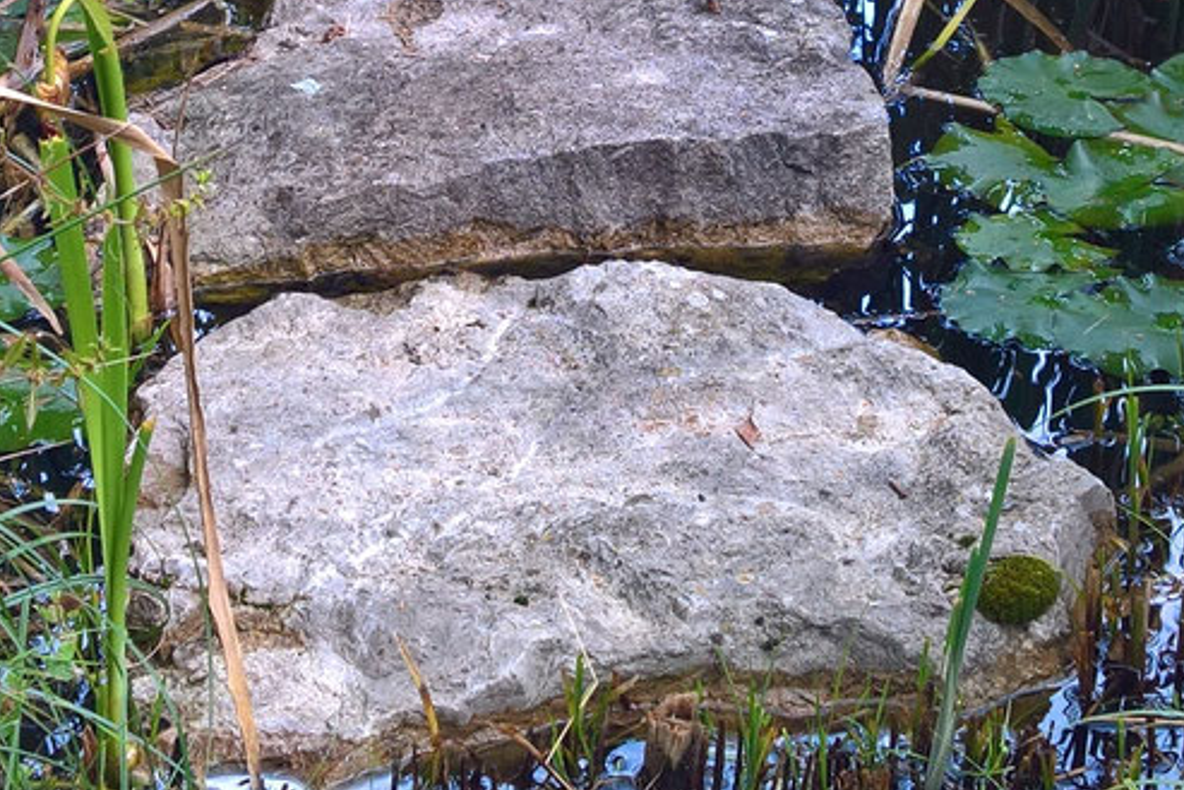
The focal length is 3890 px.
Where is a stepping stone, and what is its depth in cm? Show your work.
Location: (587, 517)
Edge pixels: (142, 527), (1108, 507)
Size in pixels = √((1108 - 142)² + (527 - 507)²) = 966 px
Real size ≈ 56.0 cm
Distance from the camera = focal length · real size / size in pixels = 3890 · 56.0 / 966 = 225.5 cm
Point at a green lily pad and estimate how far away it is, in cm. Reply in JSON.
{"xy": [1093, 310], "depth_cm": 248.9}
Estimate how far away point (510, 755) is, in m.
2.152
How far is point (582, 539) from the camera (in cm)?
224.2
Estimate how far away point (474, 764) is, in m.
2.145
